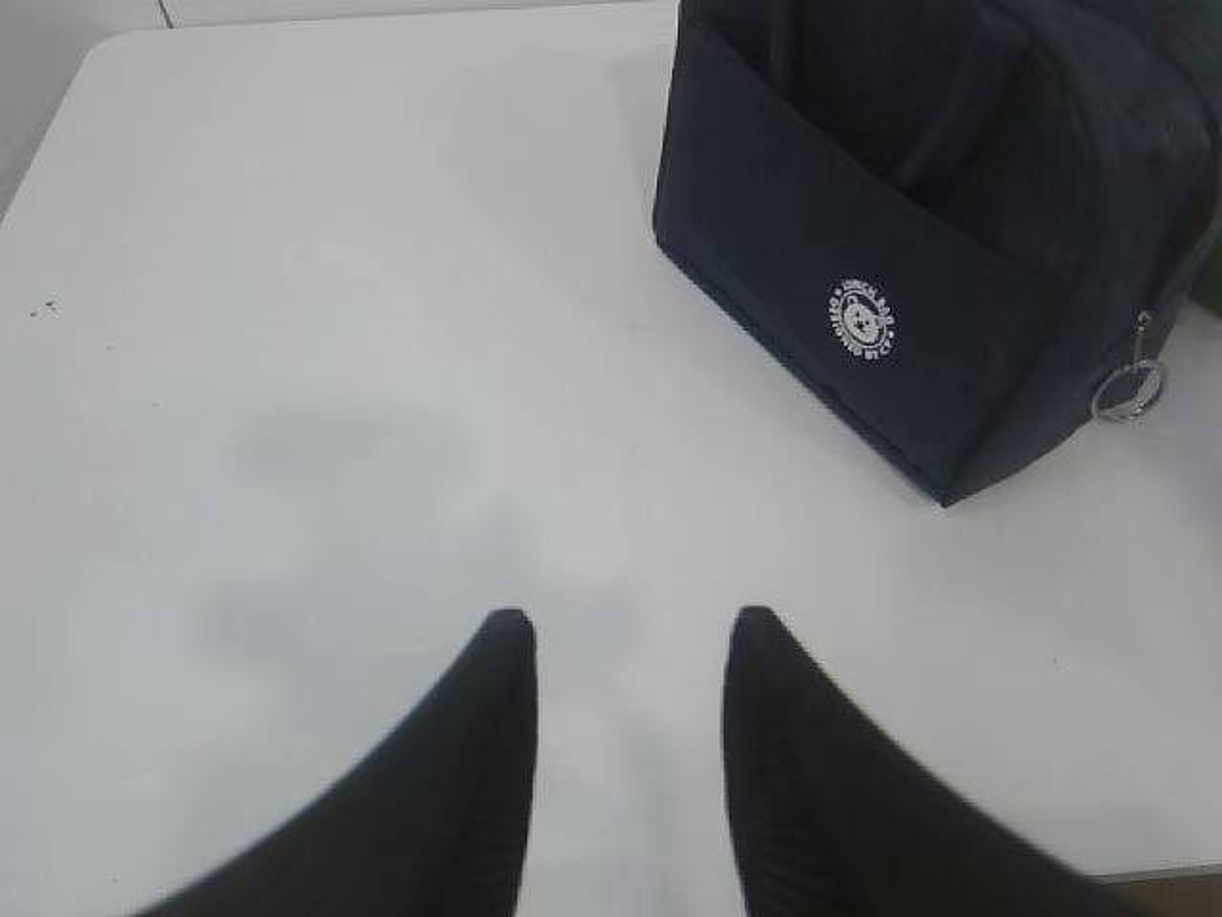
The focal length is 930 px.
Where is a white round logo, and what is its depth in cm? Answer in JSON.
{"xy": [863, 323], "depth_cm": 29.8}
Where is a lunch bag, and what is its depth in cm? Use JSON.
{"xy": [948, 201], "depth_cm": 24.8}
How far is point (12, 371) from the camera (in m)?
0.35
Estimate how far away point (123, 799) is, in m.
0.26
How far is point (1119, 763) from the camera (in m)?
0.27
